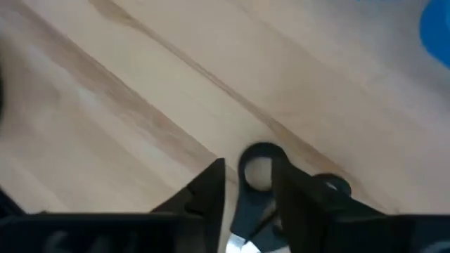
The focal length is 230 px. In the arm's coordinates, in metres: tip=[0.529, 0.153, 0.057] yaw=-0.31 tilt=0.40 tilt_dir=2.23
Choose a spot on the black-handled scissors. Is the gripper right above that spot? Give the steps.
Black-handled scissors: pixel (252, 235)
Where the gripper would land: (262, 148)
Error right in the image ≈ -0.005 m
Error up in the image ≈ -0.061 m
Image right, in the arm's axes = (cos(yaw), sin(yaw)) = (cos(-0.31), sin(-0.31)) = (0.952, -0.305)
Image up, in the arm's axes = (-sin(yaw), cos(yaw)) = (0.305, 0.952)
Move = error right × image right + error up × image up = -0.005 × (0.952, -0.305) + (-0.061) × (0.305, 0.952) = (-0.023, -0.057) m
New position = tip + move = (0.529, 0.153) + (-0.023, -0.057) = (0.506, 0.096) m
Distance to move = √((-0.023)² + (-0.057)²) = 0.061 m
Lined up (within 0.02 m)? 0.061 ≥ 0.02, so no
